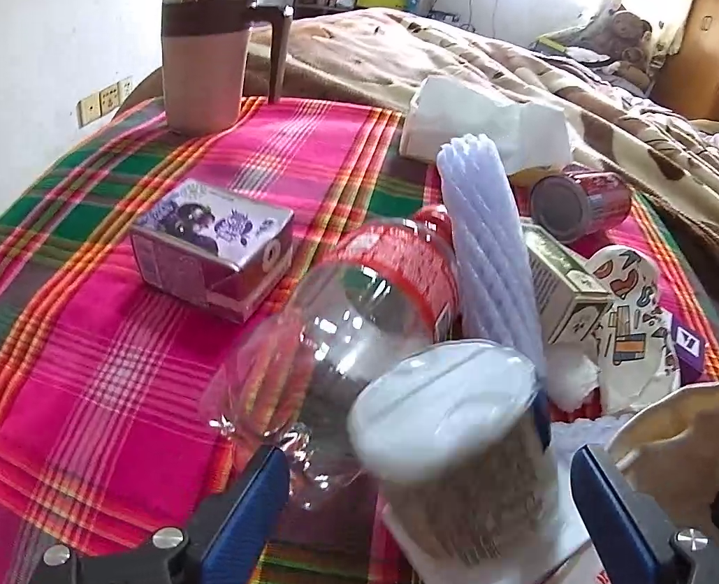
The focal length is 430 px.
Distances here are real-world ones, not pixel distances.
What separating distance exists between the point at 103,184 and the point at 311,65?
0.450 meters

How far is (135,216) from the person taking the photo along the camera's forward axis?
0.836 ft

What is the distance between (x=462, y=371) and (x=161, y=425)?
4.89 inches

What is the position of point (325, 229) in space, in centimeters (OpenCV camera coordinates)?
(-2.1, -3.8, 26.2)

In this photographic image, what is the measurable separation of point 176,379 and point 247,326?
43 millimetres

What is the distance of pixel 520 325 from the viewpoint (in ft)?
0.544

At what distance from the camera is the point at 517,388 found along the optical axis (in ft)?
0.313

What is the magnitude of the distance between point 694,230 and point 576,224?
1.037ft

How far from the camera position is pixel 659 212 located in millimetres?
432

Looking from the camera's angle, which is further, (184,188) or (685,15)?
(685,15)

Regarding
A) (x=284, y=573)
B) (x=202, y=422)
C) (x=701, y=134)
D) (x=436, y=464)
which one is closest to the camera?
(x=436, y=464)

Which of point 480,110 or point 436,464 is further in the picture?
point 480,110

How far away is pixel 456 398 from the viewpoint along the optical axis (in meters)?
0.097

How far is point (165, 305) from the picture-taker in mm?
203

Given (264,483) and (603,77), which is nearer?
(264,483)

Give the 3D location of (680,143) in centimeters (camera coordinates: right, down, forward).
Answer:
(74.7, -38.8, 78.2)

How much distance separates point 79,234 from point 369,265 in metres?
0.209

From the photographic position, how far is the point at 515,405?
0.091m

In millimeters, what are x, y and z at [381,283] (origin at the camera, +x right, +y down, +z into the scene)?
(8, -3, 151)

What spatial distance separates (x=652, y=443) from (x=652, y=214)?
1.137ft

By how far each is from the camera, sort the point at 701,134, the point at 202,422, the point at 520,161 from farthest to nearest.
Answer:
the point at 701,134, the point at 520,161, the point at 202,422

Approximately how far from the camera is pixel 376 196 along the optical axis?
29.7cm

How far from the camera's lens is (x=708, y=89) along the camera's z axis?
1377 millimetres
